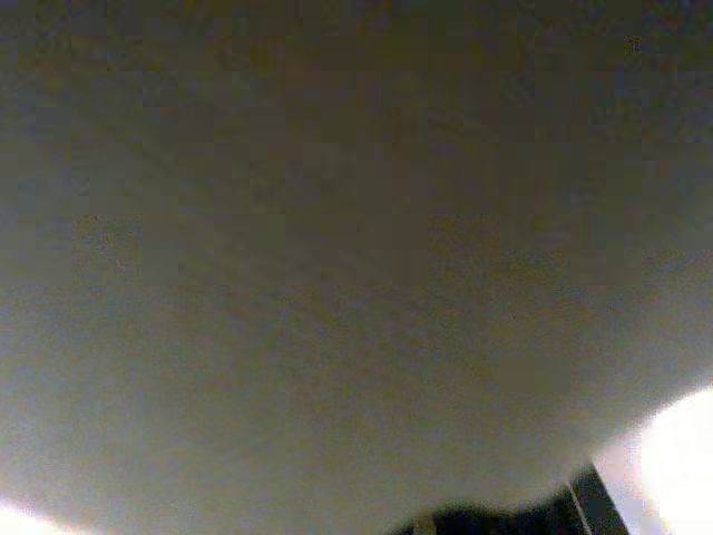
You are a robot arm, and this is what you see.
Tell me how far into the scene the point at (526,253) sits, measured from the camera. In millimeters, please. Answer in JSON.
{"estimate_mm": 68}
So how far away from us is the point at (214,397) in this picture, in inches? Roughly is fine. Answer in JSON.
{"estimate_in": 3}
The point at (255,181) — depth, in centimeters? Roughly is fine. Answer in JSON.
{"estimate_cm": 6}
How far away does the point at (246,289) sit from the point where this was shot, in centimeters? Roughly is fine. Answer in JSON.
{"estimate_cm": 6}
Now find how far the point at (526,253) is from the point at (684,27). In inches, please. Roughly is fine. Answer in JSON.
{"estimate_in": 2}
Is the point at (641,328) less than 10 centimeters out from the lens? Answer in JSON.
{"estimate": true}
